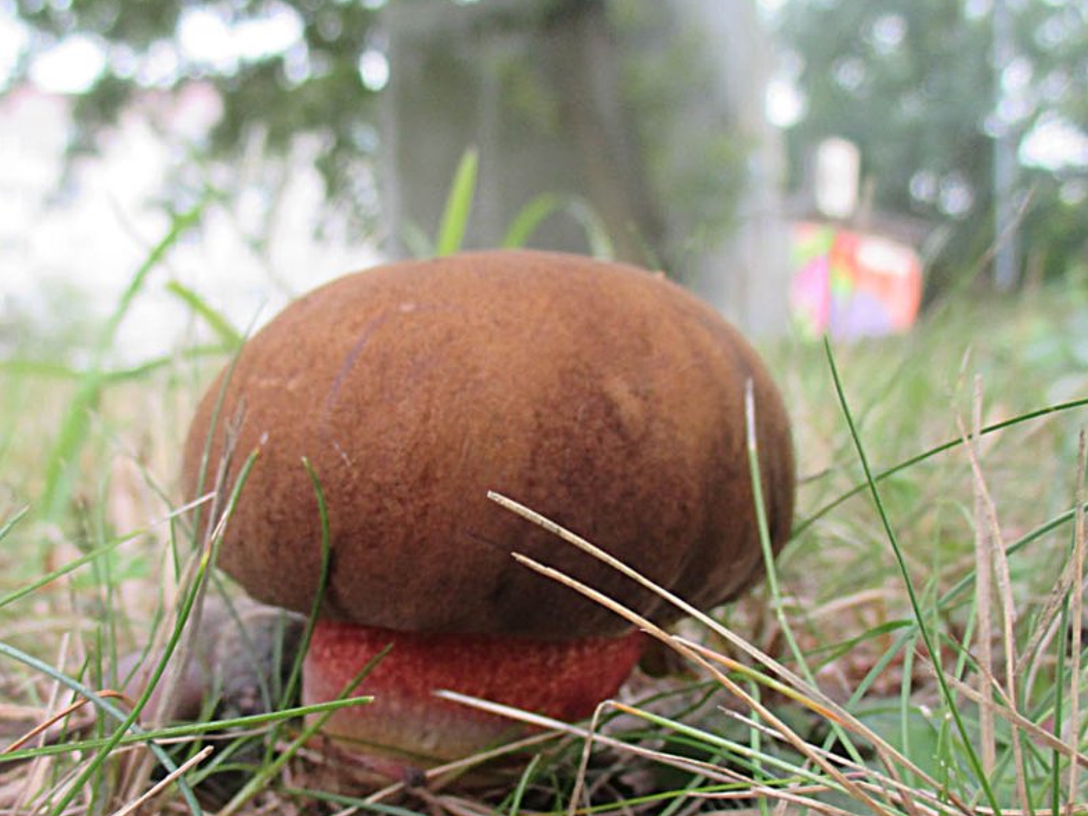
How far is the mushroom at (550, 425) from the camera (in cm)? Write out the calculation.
Edge pixels: (300, 686), (778, 389)
Actual span: about 6.4 cm
Apparent span = sqrt((778 - 300)^2 + (686 - 389)^2) = 563 px
Focal length: about 1270 px
Distance from the camera = focal length * actual span / apparent span = 1270 * 6.4 / 563 = 14.4 cm
